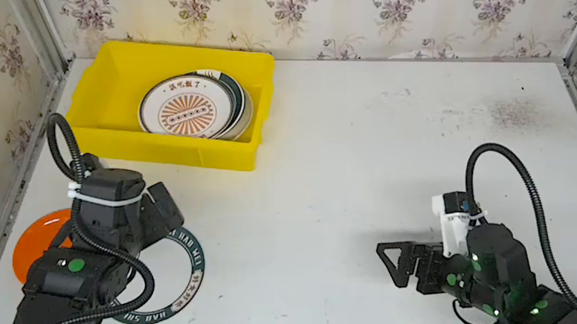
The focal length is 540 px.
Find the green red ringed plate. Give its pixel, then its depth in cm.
(239, 120), 106.7 cm
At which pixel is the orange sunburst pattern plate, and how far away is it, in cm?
(189, 105), 108.0 cm
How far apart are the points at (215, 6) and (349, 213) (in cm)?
54.0
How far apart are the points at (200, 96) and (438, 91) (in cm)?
51.3
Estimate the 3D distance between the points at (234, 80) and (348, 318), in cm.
51.7
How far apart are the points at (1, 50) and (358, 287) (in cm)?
81.1
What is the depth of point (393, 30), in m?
1.241
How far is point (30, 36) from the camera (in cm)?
116.0
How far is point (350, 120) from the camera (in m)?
1.128
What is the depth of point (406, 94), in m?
1.189
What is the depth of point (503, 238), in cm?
67.0
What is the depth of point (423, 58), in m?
1.285
